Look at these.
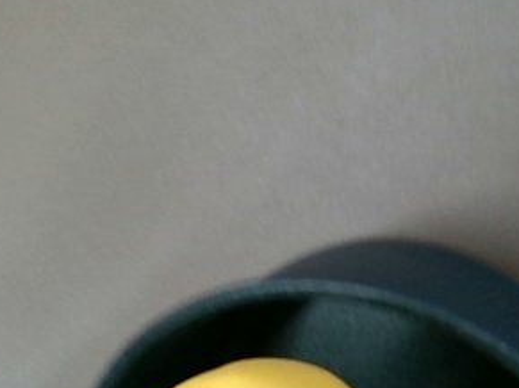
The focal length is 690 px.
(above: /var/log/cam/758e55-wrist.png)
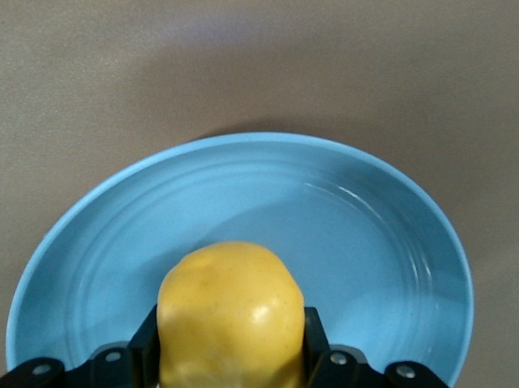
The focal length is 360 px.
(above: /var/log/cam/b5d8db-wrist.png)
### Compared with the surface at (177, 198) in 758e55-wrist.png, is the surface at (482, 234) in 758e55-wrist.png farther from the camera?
No

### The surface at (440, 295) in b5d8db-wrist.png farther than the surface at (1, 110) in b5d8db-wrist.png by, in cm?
3.0 cm, approximately.

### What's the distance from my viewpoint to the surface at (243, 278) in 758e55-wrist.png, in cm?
Roughly 26.9 cm.

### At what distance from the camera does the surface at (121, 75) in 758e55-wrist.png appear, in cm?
Somewhere near 27.9 cm.

